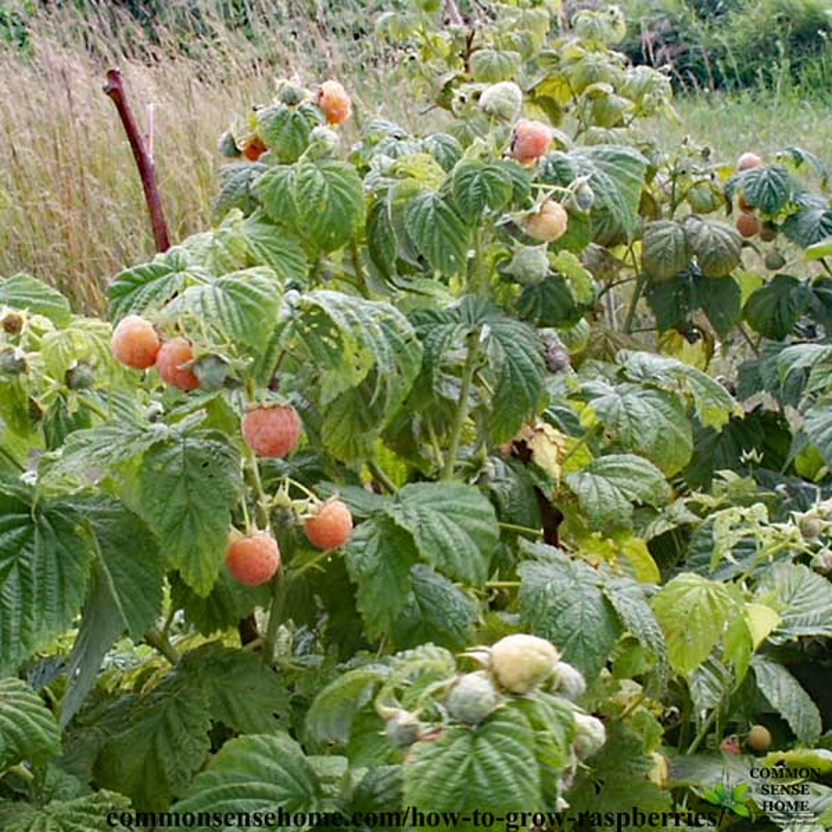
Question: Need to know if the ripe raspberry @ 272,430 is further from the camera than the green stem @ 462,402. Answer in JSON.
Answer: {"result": false}

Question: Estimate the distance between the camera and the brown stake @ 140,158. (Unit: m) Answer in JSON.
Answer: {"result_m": 1.028}

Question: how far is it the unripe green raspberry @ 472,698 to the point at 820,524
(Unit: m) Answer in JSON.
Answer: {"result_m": 0.384}

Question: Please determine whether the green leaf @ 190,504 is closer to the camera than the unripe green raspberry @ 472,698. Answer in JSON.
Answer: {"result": false}

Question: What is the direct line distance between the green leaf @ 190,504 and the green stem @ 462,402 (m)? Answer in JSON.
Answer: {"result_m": 0.204}

